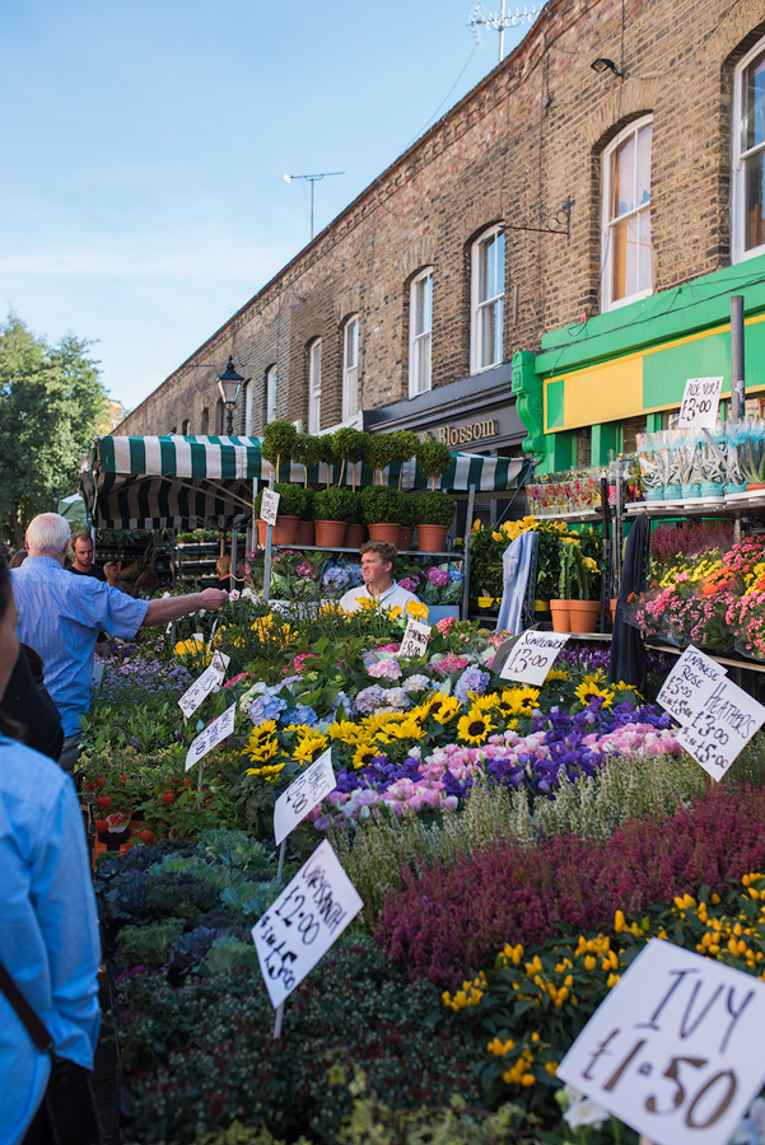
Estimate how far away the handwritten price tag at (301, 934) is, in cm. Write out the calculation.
Endpoints: (327, 839), (273, 1007)
Real size ~ 35.2 cm
Size in pixels = sqrt((327 - 273)**2 + (1007 - 839)**2) = 176 px
Focal length ~ 820 px
Depth = focal length * real size / size in pixels = 820 * 35.2 / 176 = 164.0 cm
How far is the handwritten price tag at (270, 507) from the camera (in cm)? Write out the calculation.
Endpoints: (271, 488), (267, 525)
Real size ~ 31.2 cm
Size in pixels = sqrt((271 - 267)**2 + (525 - 488)**2) = 37 px
Depth = focal length * real size / size in pixels = 820 * 31.2 / 37 = 691.5 cm
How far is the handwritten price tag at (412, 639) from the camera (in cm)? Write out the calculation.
Endpoints: (411, 617), (399, 656)
Real size ~ 20.9 cm
Size in pixels = sqrt((411 - 399)**2 + (656 - 617)**2) = 41 px
Depth = focal length * real size / size in pixels = 820 * 20.9 / 41 = 418.0 cm
